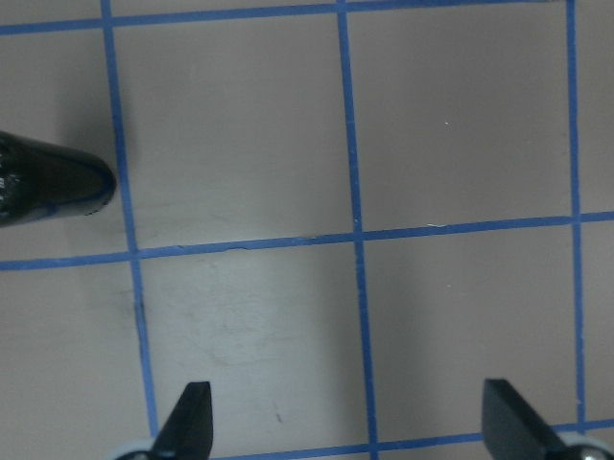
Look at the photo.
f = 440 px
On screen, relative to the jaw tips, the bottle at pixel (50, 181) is higher.
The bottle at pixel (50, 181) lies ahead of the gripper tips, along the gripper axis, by 8 in.
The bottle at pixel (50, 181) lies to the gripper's left.
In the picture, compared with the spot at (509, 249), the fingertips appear lower.
